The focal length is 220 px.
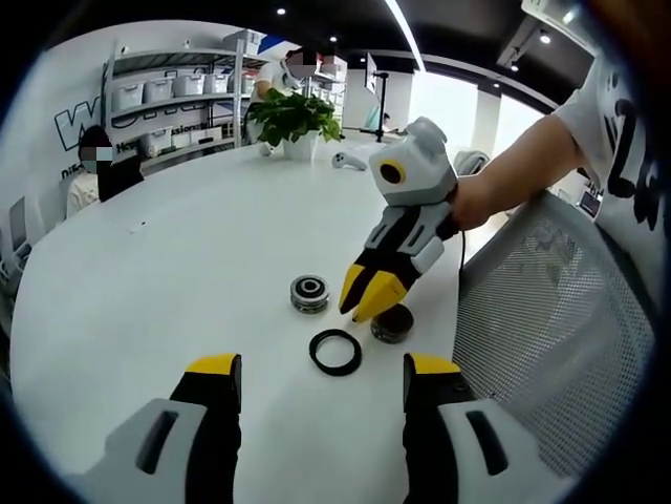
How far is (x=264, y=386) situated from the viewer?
15.7cm

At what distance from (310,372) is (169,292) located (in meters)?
0.203

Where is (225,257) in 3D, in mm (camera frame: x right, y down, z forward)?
(-152, 3, 292)

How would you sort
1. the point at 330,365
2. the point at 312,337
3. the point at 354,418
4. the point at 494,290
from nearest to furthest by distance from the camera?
1. the point at 354,418
2. the point at 330,365
3. the point at 312,337
4. the point at 494,290

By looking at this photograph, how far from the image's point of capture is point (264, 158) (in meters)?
0.856

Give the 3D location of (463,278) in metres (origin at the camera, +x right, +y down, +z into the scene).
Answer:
(0.208, 0.036, 0.307)

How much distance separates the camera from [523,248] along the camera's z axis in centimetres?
21.4

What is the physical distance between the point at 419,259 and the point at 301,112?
2.444 feet

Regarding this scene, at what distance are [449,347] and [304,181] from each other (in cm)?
54.2

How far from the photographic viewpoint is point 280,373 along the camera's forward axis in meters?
0.170

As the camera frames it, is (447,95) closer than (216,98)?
No

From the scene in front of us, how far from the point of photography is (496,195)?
0.675ft

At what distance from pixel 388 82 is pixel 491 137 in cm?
270.9

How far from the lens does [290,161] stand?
805 millimetres

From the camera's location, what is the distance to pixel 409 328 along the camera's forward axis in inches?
7.83

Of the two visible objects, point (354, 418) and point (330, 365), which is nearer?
point (354, 418)

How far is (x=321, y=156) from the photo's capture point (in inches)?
36.09
